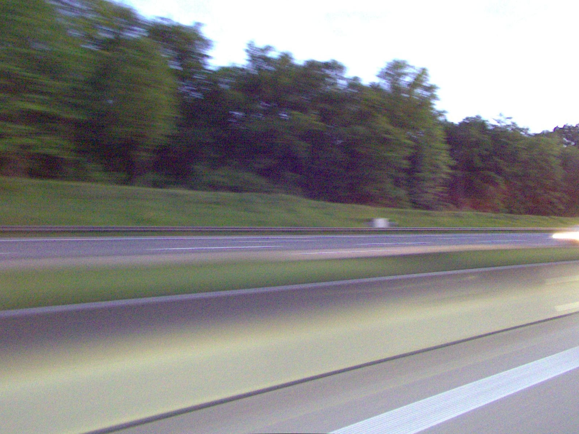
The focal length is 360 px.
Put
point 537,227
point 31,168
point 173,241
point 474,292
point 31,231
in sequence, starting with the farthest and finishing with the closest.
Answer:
point 537,227 > point 31,168 > point 31,231 > point 173,241 > point 474,292

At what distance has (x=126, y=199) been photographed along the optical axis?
30.4m

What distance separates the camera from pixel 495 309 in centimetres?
507

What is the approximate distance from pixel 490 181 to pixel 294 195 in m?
53.1

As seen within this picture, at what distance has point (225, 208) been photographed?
3324 cm

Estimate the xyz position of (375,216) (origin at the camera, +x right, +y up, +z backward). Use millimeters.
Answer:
(10209, 43, -41924)

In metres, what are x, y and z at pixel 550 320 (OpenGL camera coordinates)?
(4.06, -1.55, -5.48)

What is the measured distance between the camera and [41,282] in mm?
3516

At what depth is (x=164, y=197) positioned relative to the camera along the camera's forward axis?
32239mm

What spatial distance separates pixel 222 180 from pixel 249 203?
697 centimetres

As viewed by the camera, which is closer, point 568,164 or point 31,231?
point 31,231

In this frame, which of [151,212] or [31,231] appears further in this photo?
[151,212]

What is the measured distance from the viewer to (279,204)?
3718 cm

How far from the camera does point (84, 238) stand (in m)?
21.9

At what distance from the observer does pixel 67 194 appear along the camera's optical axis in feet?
93.3

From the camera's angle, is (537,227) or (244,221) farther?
(537,227)

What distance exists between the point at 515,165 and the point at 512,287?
75.7 metres

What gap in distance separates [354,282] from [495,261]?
3.01 m

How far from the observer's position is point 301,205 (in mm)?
38733

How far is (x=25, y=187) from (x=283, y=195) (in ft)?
73.7

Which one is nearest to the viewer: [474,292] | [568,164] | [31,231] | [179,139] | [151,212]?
[474,292]

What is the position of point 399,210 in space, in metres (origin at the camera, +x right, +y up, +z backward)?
(14.62, 0.84, -47.15)

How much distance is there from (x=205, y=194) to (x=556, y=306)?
3200 centimetres
